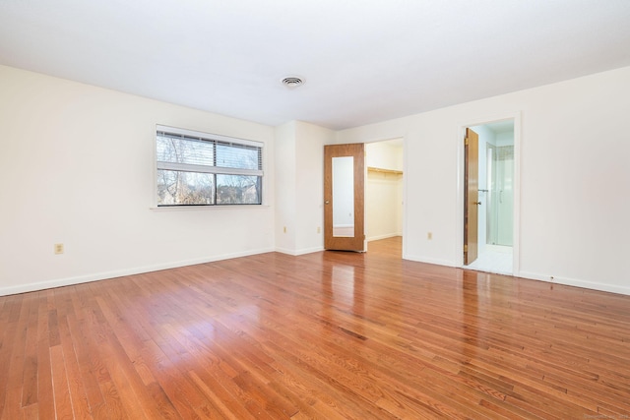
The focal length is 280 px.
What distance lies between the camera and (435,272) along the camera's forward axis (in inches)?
147

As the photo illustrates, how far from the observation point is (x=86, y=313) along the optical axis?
2.44 meters

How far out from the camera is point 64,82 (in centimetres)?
313

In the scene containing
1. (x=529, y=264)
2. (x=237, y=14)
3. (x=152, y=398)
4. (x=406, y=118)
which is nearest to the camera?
(x=152, y=398)

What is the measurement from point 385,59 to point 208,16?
5.18ft

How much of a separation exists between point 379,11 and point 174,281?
345 cm

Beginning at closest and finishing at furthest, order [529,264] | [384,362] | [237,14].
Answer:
[384,362] → [237,14] → [529,264]

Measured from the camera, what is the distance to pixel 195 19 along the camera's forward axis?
2.06m

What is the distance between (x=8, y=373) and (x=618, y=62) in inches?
214

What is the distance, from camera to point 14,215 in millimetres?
2887

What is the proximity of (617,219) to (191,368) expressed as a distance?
4169 millimetres

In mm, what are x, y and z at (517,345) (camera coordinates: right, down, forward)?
(1369, 919, 1871)

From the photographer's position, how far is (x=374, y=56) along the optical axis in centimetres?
259

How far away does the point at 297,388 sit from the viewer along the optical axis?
1.47m

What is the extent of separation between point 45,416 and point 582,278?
181 inches

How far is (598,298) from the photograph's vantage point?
2736 mm

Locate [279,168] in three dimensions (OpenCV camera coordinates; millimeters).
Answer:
(-672, -774, 5176)

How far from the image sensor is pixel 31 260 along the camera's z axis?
2986 millimetres

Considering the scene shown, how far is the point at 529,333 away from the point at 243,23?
315 centimetres

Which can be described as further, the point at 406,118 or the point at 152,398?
the point at 406,118

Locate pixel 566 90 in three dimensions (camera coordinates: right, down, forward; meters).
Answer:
(2.83, -1.35, 3.11)

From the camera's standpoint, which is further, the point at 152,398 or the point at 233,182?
the point at 233,182

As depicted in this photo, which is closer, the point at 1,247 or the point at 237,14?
the point at 237,14
